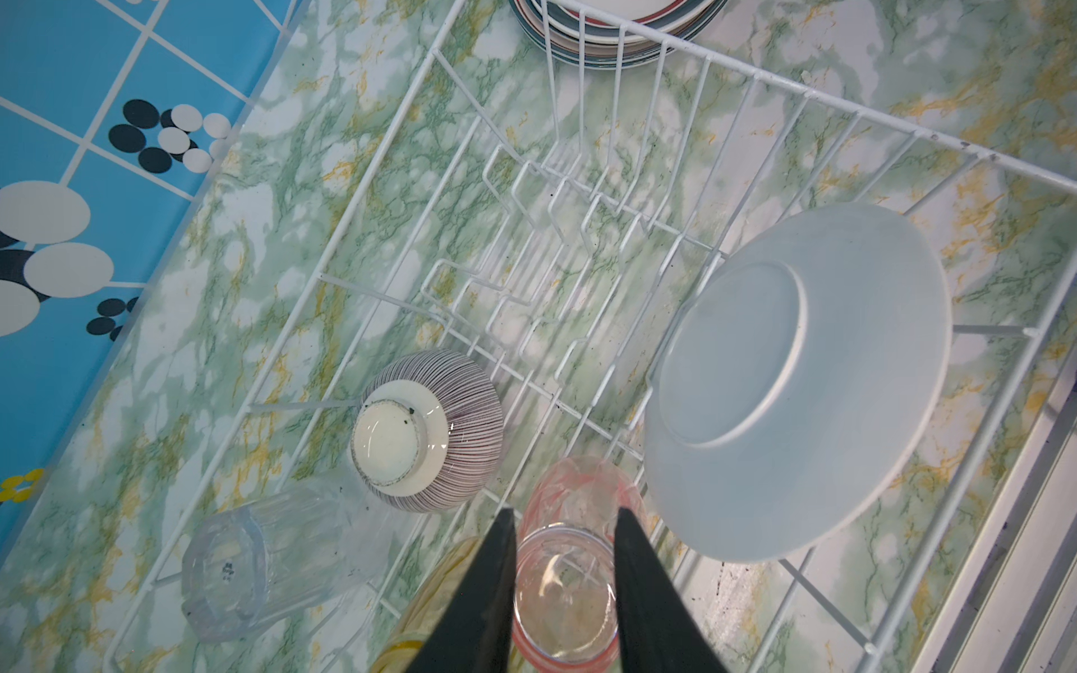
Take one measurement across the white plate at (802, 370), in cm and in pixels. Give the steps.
True size: about 15.5 cm
Edge pixels: (704, 553), (892, 211)
Apparent size = sqrt((892 - 704)^2 + (553 - 211)^2) = 390 px
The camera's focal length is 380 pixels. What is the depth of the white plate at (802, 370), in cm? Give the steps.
Depth = focal length * true size / apparent size = 380 * 15.5 / 390 = 15.1 cm
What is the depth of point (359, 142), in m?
0.369
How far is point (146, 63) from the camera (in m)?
0.351
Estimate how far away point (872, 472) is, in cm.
12.0
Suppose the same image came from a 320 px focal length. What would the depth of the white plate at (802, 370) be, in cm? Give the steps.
Depth = focal length * true size / apparent size = 320 * 15.5 / 390 = 12.7 cm
